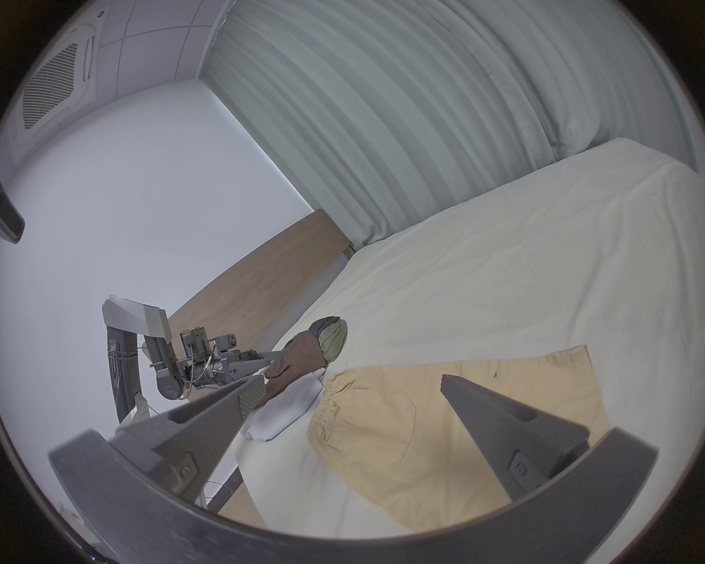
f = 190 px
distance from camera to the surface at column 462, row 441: 6.8 in
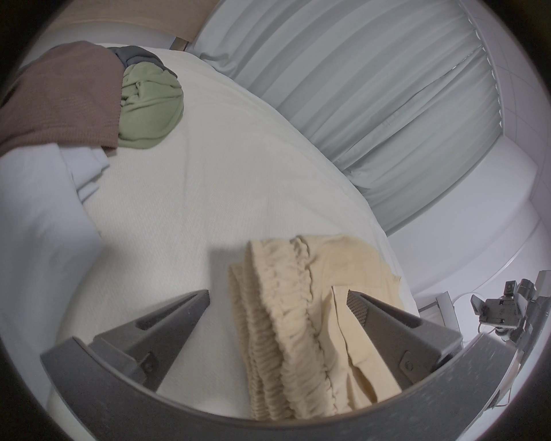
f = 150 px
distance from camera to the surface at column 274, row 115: 26.2 in
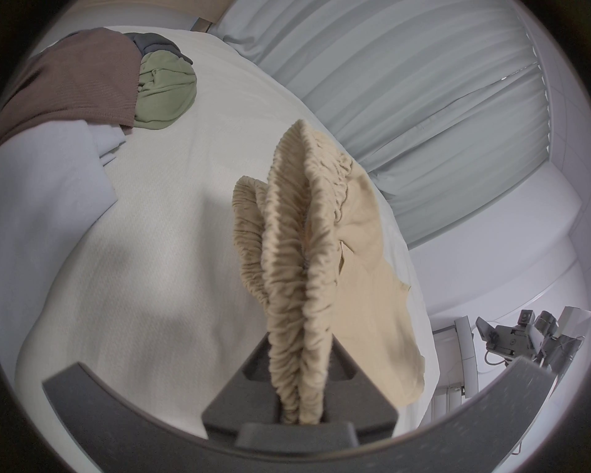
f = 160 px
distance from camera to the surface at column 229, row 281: 4.4 in
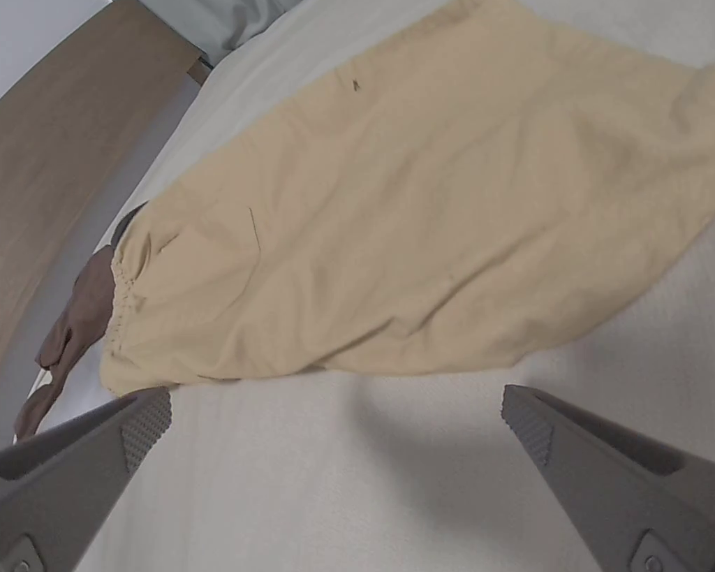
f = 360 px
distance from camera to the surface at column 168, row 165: 29.0 in
